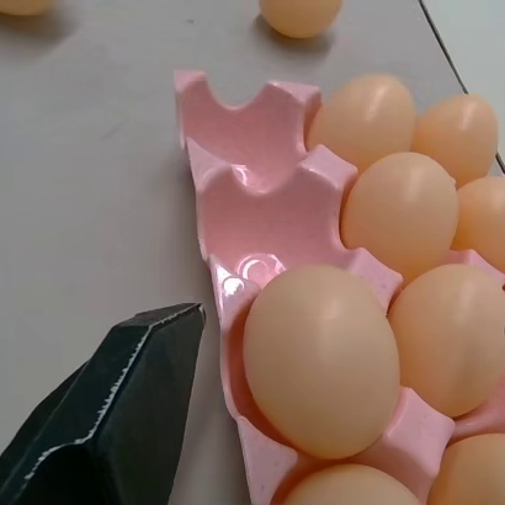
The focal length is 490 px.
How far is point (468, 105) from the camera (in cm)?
19.9
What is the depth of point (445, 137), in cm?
19.2
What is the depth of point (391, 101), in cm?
18.1
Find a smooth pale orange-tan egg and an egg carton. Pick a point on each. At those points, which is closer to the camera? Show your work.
Smooth pale orange-tan egg: at (322, 362), depth ≈ 10.9 cm
Egg carton: at (270, 193), depth ≈ 16.0 cm
Compare the depths: 10.9 < 16.0
Closer: smooth pale orange-tan egg
